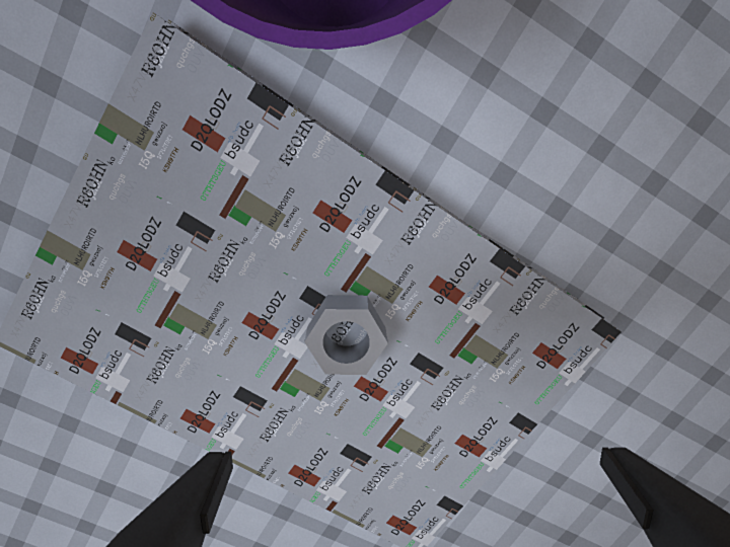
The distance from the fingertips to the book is 4in.
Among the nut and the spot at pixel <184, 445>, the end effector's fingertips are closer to the nut.
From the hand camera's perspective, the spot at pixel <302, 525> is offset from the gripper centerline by 5in down.
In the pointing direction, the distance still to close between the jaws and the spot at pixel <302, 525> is 4in.
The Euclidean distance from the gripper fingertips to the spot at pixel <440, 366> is 4in.
